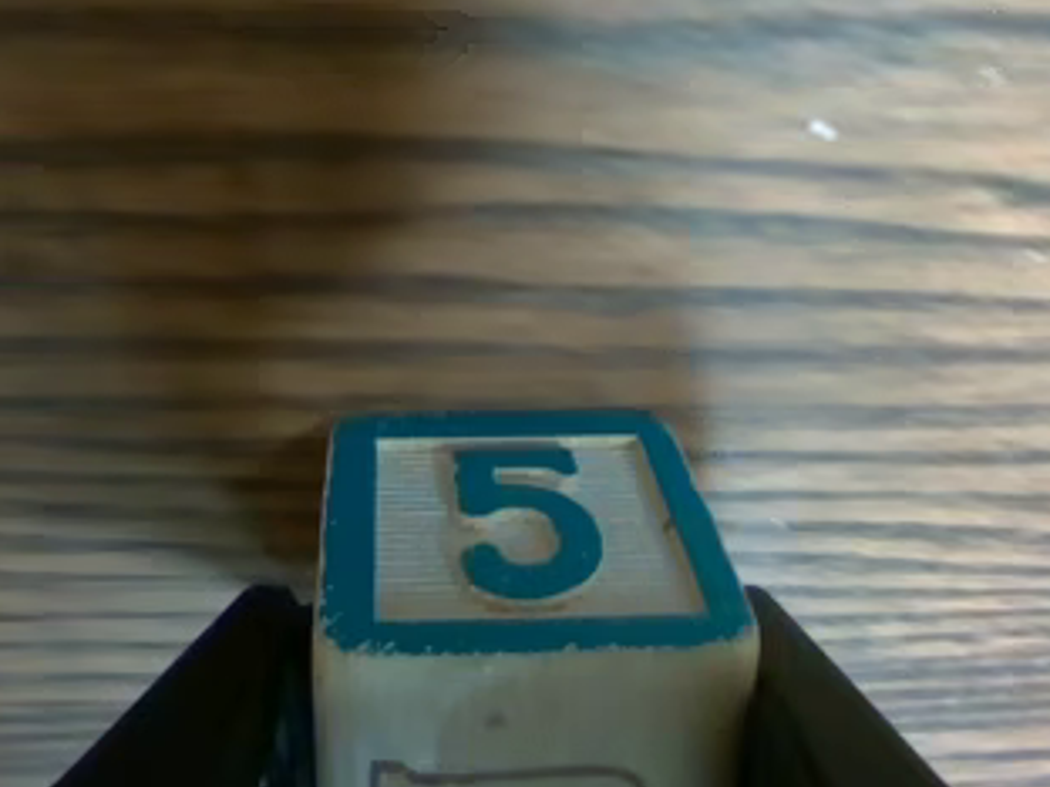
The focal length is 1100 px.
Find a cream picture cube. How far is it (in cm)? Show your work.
Location: (536, 633)
Edges: (314, 639), (755, 639)
Apparent size = 755 - 314 = 441 px
Actual size ≈ 3.0 cm
Distance from the camera = focal length × actual size / apparent size = 1100 × 3.0 / 441 = 7.5 cm
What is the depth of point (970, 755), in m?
0.120
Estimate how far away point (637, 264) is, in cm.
9.4
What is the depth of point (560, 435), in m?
0.095
